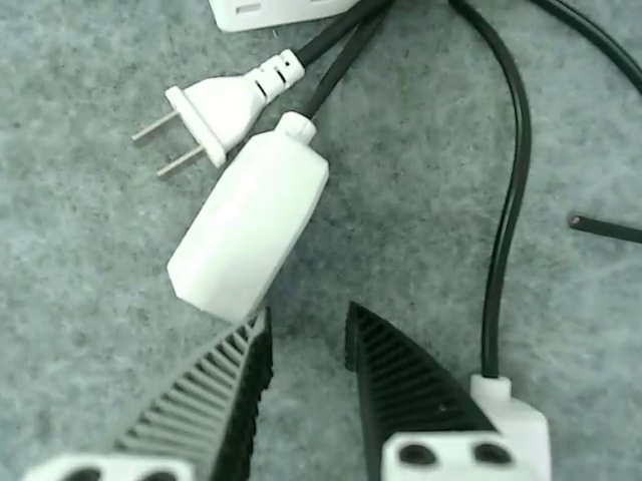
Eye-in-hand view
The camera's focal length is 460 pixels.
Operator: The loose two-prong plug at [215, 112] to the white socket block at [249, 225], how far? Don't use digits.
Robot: Three centimetres
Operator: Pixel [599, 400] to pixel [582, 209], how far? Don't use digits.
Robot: Seven centimetres
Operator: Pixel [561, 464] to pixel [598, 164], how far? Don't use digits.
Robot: Eleven centimetres
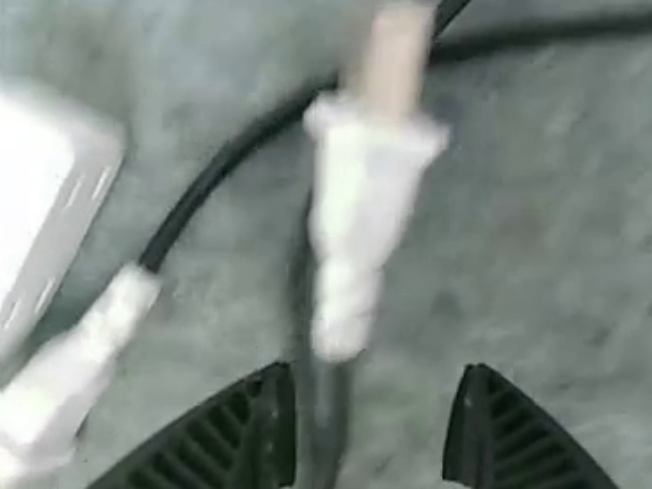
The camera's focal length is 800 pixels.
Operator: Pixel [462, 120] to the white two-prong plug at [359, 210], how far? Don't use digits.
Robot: Three centimetres
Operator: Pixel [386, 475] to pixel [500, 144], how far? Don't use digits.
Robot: Six centimetres
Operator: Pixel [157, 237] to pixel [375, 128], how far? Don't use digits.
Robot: Five centimetres
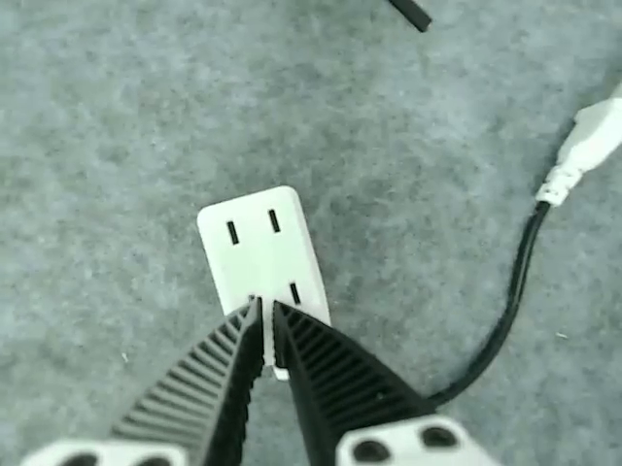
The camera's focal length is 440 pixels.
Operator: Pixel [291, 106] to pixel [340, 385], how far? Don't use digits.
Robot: Ten centimetres
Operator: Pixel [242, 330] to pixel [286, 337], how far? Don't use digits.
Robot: One centimetre
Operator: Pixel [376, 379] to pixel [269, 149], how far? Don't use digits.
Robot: Nine centimetres
